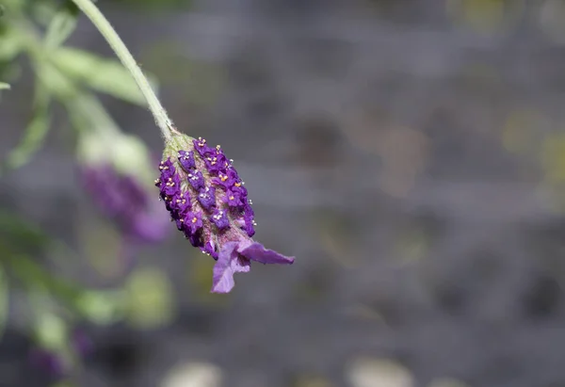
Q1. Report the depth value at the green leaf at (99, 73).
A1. ~28.7 centimetres

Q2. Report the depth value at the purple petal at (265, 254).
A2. ~21.0 centimetres

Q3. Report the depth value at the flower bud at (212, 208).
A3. ~21.7 centimetres

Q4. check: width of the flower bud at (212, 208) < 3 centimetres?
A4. yes

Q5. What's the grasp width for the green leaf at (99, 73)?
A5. ~0.8 centimetres

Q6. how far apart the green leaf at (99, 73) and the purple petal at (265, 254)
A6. ~9.8 centimetres

